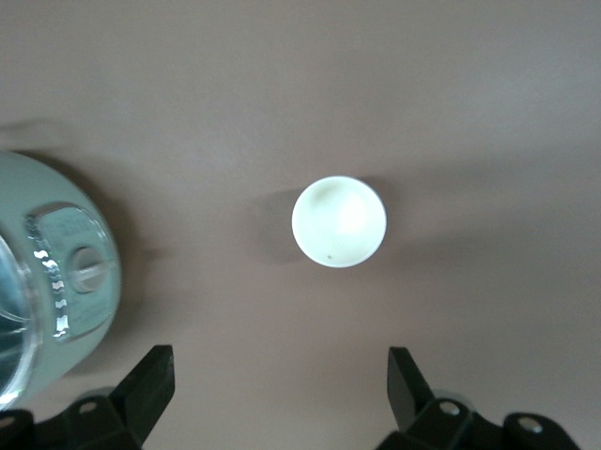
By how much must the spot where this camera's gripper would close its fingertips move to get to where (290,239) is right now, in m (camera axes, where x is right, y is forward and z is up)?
(-0.003, 0.225, 0.051)

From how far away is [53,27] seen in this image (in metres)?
0.362

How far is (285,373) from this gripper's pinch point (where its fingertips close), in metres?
0.273

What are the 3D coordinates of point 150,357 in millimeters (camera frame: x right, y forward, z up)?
(-59, 140, -50)

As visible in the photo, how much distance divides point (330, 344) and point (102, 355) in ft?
0.874

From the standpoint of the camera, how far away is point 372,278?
1.290 feet

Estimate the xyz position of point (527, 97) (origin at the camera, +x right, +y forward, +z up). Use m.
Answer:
(0.220, 0.355, 0.129)

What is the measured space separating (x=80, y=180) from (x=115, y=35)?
0.504 feet

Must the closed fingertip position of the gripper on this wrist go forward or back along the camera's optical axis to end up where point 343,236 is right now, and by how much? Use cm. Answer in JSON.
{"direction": "forward", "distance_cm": 19.7}

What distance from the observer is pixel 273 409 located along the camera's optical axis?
0.425m

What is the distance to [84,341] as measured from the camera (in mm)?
339

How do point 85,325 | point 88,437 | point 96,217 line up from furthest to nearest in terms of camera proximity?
point 96,217 > point 85,325 > point 88,437

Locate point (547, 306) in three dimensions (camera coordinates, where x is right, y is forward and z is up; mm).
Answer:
(264, 390, -83)

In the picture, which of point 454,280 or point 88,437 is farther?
point 454,280

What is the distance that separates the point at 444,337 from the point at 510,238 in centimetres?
12.7

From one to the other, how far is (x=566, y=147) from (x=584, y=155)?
2.0 centimetres

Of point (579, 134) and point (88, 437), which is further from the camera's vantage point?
point (579, 134)

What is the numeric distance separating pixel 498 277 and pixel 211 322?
0.317 metres

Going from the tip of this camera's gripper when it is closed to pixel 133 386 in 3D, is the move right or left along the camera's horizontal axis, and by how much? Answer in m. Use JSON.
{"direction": "left", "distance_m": 0.046}

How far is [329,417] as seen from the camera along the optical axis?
0.424 meters

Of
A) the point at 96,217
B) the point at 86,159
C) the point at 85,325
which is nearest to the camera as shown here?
the point at 85,325

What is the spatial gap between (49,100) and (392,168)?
0.362 metres

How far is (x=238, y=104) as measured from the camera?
14.48 inches

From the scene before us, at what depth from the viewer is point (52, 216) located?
0.306 meters

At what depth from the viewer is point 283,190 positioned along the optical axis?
381 mm

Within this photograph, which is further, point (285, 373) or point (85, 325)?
point (285, 373)

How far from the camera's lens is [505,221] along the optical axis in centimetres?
37.7
